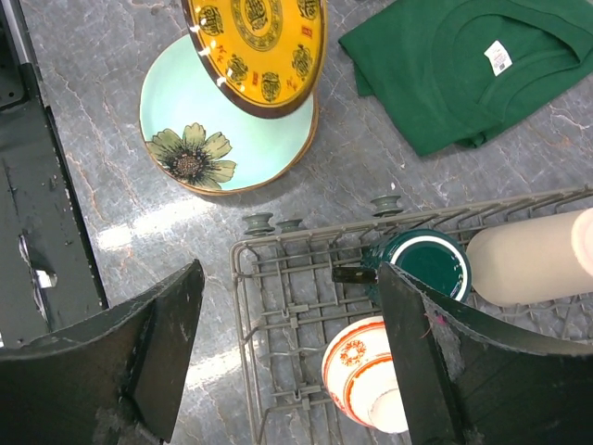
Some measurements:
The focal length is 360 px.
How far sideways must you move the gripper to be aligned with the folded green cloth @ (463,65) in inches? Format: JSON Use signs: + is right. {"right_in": 7.9}
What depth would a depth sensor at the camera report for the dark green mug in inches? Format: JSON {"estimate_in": 12.4}
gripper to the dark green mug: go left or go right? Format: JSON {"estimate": "right"}
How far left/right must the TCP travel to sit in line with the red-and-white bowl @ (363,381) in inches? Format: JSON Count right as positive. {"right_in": 2.4}
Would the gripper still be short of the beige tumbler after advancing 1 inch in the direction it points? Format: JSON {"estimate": true}
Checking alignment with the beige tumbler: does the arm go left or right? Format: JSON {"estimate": "right"}
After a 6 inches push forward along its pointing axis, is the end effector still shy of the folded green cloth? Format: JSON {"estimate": true}
